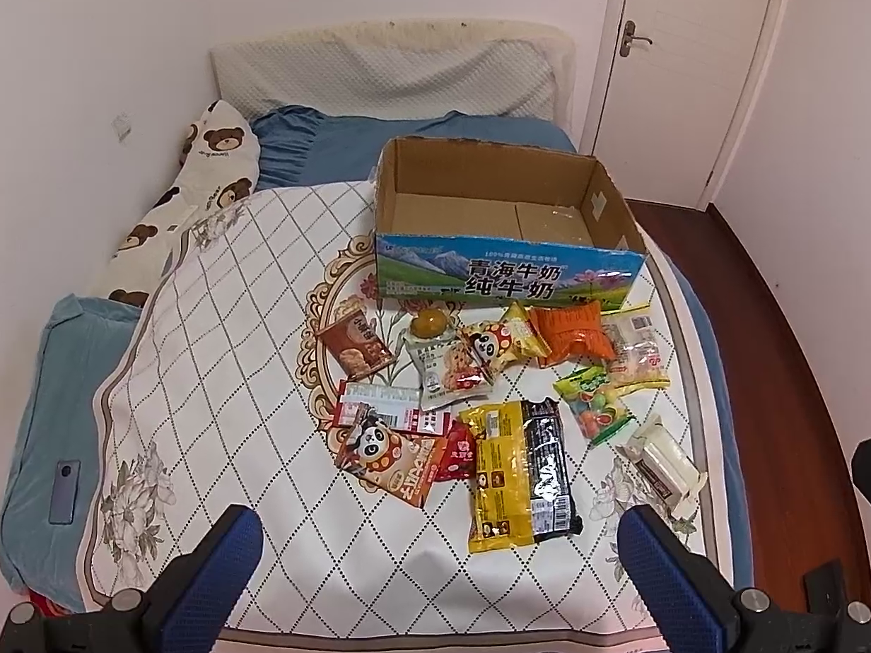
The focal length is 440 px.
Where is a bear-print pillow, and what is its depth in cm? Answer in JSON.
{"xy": [188, 204], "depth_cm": 113.7}
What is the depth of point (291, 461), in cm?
46.4
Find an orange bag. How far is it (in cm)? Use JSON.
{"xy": [573, 332], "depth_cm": 50.6}
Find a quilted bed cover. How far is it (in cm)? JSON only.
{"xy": [208, 410], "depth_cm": 47.8}
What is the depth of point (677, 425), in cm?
49.0
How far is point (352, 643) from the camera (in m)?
0.402
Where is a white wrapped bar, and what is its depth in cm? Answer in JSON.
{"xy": [661, 465], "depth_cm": 44.8}
